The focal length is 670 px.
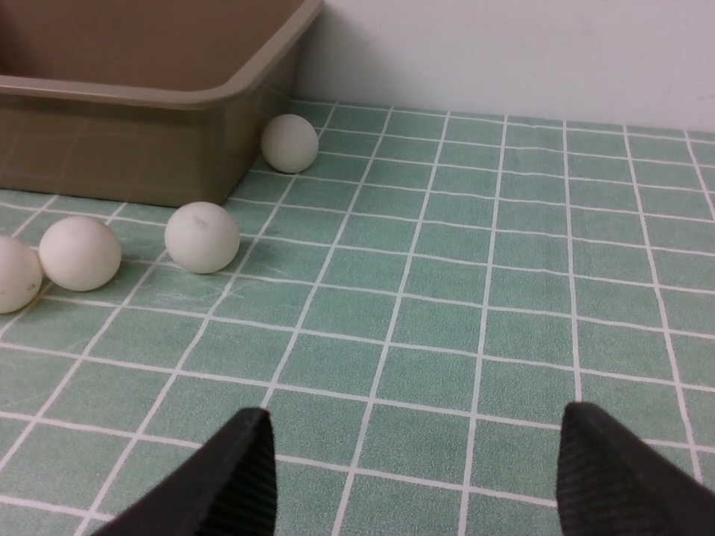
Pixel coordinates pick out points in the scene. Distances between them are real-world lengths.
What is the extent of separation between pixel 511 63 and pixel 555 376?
0.305 m

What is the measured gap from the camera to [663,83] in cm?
51.4

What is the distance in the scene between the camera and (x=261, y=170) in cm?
47.8

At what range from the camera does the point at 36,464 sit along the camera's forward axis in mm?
280

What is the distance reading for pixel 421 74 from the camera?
0.551 m

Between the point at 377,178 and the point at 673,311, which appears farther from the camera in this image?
the point at 377,178

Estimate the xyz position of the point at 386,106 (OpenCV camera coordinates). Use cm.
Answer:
(2.5, -13.5, 56.5)

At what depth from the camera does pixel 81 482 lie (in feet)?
0.893

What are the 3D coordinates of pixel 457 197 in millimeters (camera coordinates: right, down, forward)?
(67, -47, 447)

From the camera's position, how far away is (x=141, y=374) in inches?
12.58

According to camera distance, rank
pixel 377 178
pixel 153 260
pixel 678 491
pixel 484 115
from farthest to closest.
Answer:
pixel 484 115
pixel 377 178
pixel 153 260
pixel 678 491

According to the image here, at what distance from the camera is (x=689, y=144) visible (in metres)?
0.507

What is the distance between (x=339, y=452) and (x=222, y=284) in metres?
0.133

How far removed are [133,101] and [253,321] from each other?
13.3cm

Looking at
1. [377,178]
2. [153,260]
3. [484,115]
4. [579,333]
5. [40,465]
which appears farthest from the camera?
[484,115]

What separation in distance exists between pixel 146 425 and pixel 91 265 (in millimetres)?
104

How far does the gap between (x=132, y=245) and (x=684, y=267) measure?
0.321m

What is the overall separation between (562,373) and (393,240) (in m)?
0.136

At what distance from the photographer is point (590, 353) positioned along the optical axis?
1.067 feet

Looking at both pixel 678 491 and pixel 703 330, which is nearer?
pixel 678 491

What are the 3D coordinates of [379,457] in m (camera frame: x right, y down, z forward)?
(0.009, 0.078, 0.278)

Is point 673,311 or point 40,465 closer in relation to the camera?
point 40,465

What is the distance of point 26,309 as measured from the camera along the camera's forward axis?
0.359 meters
